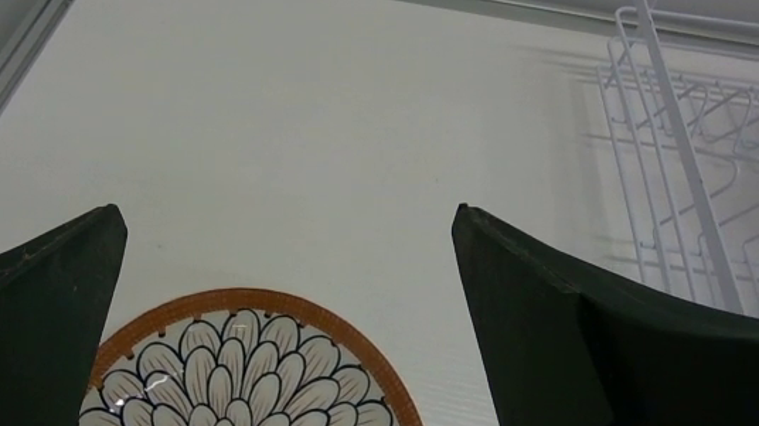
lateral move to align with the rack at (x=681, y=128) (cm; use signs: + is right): +23.2
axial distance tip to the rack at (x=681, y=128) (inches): 5.6
